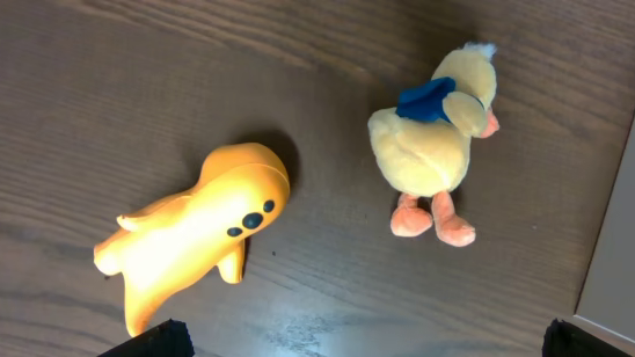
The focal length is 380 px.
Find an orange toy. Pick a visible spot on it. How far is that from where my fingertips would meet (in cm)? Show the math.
Where the fingertips would meet: pixel (359, 342), depth ≈ 9.5 cm
Orange toy: pixel (181, 237), depth ≈ 24.2 cm
Forward = object depth − fingertip depth = 24.2 − 9.5 = 14.7 cm
Right of the fingertips ≈ -11.6 cm
Down from the fingertips ≈ -1.6 cm
Straight-line distance = √(forward² + right² + down²) = √(14.7² + (-11.6)² + (-1.6)²) = 18.8 cm
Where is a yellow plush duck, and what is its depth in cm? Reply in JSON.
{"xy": [423, 131], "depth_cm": 24.9}
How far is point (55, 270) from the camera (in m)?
0.303
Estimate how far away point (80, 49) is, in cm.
30.7
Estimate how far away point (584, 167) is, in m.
0.312
